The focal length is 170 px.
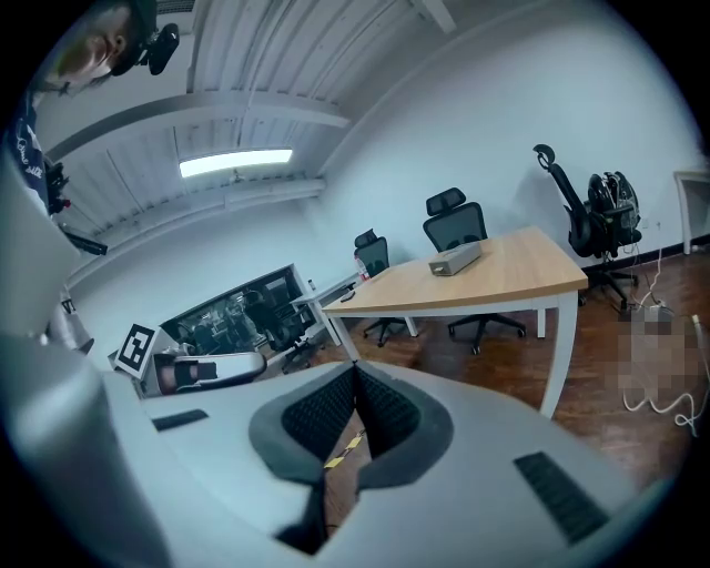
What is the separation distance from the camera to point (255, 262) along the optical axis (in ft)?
8.696

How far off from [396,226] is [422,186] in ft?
2.063

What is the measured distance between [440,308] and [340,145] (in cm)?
268.7

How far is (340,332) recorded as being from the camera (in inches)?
44.47

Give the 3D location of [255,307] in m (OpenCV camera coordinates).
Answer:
(-1.214, 0.335, 1.864)

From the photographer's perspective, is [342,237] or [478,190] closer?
[478,190]

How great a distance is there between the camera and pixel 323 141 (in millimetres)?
2277

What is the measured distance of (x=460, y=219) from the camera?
1265 mm

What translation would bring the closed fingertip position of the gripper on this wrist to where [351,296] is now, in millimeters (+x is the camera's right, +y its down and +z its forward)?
(-19, 51, 955)

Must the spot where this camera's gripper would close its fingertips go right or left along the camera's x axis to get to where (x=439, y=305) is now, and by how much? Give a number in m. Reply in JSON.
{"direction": "right", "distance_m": 0.273}

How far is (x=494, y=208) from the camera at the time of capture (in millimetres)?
1332

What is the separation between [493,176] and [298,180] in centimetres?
269.8

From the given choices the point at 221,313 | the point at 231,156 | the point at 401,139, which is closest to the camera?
the point at 231,156

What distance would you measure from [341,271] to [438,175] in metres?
2.437

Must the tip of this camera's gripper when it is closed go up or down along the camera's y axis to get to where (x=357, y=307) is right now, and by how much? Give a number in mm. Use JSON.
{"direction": "down", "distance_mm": 82}

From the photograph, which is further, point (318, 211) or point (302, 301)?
point (318, 211)

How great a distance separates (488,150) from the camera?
112.1 centimetres

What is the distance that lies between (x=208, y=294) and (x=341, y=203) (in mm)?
2670

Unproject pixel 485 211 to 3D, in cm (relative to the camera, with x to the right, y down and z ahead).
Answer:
(134.0, -71.3, 140.7)

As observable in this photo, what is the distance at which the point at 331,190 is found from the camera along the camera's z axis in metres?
2.728

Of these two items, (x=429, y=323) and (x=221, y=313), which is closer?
(x=429, y=323)

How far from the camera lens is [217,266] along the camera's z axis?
230.2 centimetres

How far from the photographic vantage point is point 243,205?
2106 mm

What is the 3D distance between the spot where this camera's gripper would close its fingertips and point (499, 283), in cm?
49.9

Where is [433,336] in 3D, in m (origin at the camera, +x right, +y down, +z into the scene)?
(0.743, 0.537, 1.475)

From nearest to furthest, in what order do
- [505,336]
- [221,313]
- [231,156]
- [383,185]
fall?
1. [505,336]
2. [231,156]
3. [383,185]
4. [221,313]

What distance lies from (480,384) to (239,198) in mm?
3172
